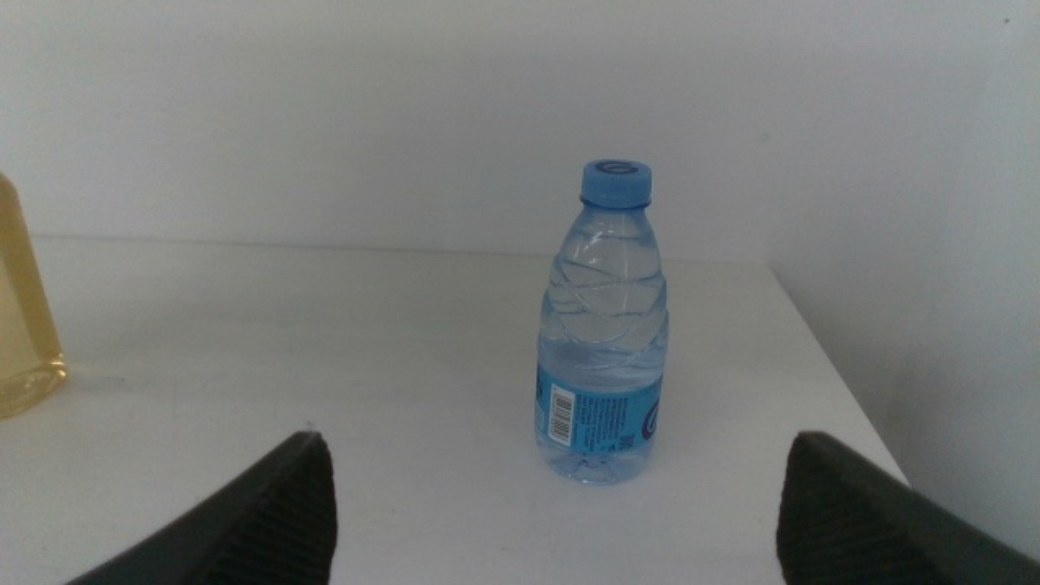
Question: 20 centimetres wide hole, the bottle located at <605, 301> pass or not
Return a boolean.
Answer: true

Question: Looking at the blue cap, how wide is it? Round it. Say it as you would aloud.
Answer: three centimetres

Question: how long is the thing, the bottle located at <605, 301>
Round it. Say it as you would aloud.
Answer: sixteen centimetres

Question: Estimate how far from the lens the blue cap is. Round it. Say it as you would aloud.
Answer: thirty-three centimetres

